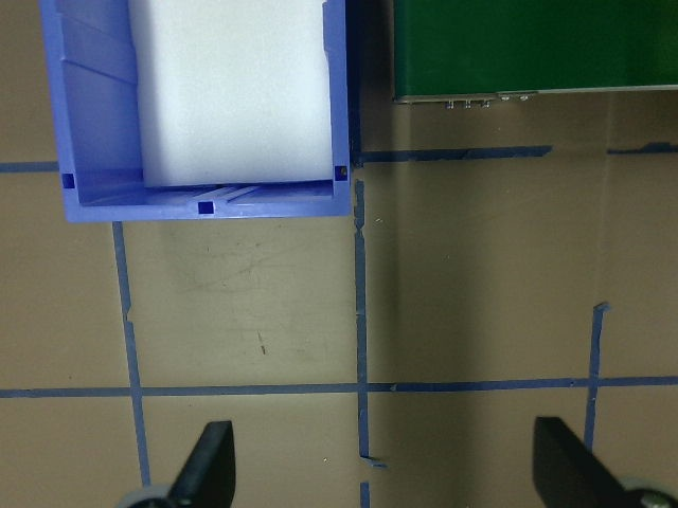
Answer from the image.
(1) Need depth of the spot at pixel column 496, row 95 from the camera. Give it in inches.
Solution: 15.3 inches.
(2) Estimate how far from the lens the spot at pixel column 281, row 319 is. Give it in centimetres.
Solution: 50.3 centimetres.
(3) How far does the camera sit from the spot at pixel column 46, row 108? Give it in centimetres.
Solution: 46.8 centimetres.
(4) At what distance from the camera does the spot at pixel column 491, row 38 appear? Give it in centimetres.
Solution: 37.9 centimetres.
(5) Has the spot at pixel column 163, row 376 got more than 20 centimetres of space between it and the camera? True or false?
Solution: True.
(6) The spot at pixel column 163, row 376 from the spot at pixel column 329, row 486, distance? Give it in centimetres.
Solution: 21.8 centimetres.
